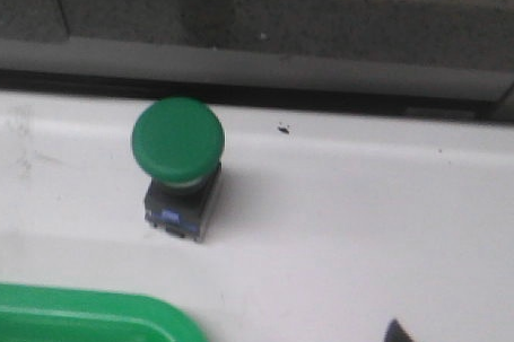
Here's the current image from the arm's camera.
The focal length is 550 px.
A gripper closing on the green button at (177,137) needs an opening of about 3.8 cm.
The green button at (177,137) has a depth from the camera of 23.0 cm.
